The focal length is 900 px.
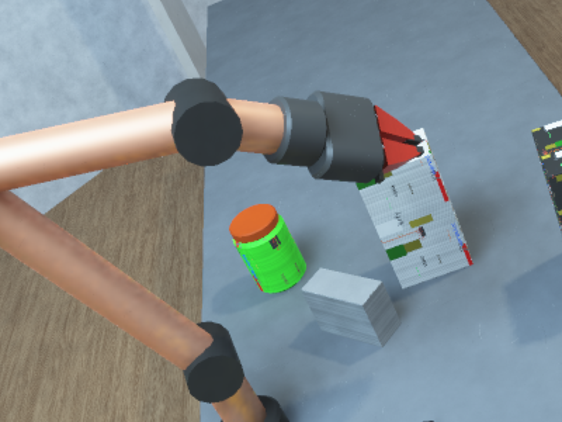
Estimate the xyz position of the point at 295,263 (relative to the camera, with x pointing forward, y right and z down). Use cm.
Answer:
(122.2, 2.0, 7.2)

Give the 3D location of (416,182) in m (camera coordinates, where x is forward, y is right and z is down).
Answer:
(1.047, 0.159, -0.034)

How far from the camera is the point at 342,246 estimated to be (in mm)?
1262

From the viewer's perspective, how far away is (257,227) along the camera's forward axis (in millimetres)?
1184

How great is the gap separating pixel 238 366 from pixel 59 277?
0.206 m

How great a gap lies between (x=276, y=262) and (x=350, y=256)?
107mm

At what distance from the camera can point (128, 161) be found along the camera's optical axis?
795mm

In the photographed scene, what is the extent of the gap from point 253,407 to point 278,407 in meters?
0.038

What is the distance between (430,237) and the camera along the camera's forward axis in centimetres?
109.0

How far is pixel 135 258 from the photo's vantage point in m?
2.844

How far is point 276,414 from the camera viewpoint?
0.996m

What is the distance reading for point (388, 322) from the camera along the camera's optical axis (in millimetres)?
1063

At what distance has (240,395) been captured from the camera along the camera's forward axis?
38.01 inches

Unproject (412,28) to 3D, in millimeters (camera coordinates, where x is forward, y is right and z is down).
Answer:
(1754, 258, -358)

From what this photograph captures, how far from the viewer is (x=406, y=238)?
1090 millimetres
